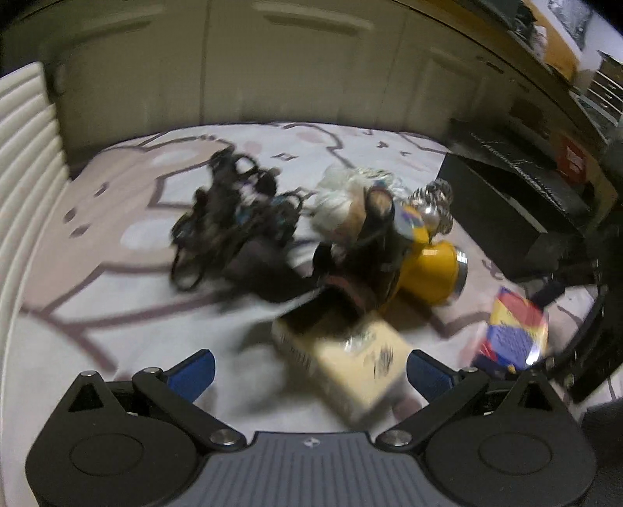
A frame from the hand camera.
Now find how far the cream box at pixel 347,365 is from the surface at 263,437. Answer in inches. Number only.
3.5
In terms of distance from the camera, does the cream box at pixel 347,365 exceed the surface at 236,351?
nope
Tell me the distance between the camera and the surface at 277,429. Answer in inches. Number only.
5.6
Length of the straight line joining the surface at 321,209 and the surface at 454,90? Answer in inches. Number only.
21.9
Camera-to-surface at 263,437 range? Answer in inches. Number only.
2.4
So is the surface at 321,209 further from the camera than 5.9 in, would you say?
yep
